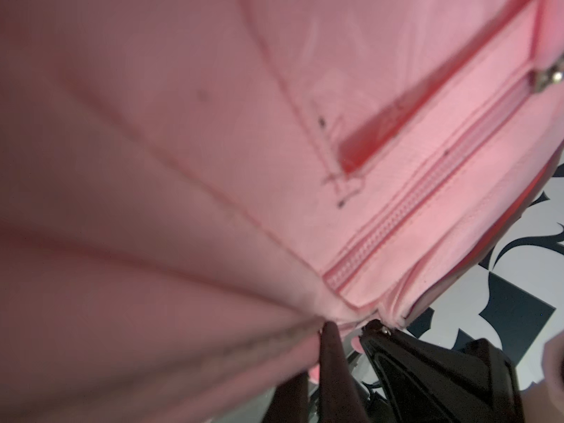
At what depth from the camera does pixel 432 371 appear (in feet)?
0.471

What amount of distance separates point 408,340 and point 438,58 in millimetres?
157

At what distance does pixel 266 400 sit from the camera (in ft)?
0.827

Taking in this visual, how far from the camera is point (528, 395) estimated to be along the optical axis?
129 mm

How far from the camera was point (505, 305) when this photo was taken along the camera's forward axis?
523 millimetres

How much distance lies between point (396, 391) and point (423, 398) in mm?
19

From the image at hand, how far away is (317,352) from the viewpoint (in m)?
0.078

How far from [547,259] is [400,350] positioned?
2.042 feet

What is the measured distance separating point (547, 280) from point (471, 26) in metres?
0.734

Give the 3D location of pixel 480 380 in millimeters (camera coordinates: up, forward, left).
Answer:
(-92, 127, -115)

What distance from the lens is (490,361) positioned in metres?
0.133

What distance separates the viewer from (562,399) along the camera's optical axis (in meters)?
0.112

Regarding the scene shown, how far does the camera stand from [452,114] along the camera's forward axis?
56 mm

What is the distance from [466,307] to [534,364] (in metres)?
0.159

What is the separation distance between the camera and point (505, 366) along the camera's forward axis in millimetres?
135

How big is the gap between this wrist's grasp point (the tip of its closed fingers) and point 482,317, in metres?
0.708

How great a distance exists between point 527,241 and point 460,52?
28.17 inches

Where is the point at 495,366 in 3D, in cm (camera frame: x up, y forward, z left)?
(-8.8, 13.2, -13.0)

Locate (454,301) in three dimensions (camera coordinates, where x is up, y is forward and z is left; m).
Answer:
(-0.228, 0.594, -0.467)
